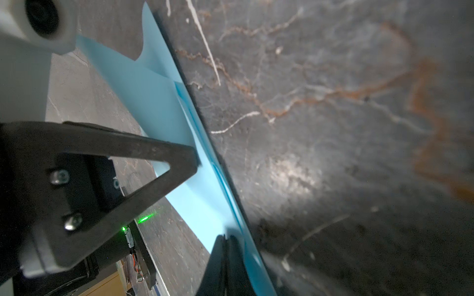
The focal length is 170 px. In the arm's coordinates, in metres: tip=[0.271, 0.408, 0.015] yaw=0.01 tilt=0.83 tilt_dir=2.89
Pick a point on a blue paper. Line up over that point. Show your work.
Blue paper: at (200, 199)
Where the gripper would land: (230, 239)
Error right in the picture ~ -0.028 m
Error up in the picture ~ 0.013 m
Picture right, in the arm's axes = (cos(yaw), sin(yaw)) = (cos(0.01), sin(0.01)) = (1.000, 0.010)
Picture up, in the arm's axes = (-sin(yaw), cos(yaw)) = (-0.010, 1.000)
Move = error right * picture right + error up * picture up = -0.028 * (1.000, 0.010) + 0.013 * (-0.010, 1.000) = (-0.028, 0.013) m
Target = tip + move = (0.271, 0.408) + (-0.028, 0.013) = (0.243, 0.421) m
Distance to move = sqrt((-0.028)**2 + 0.013**2) = 0.031 m
Already lined up (within 0.02 m)? 0.031 >= 0.02, so no
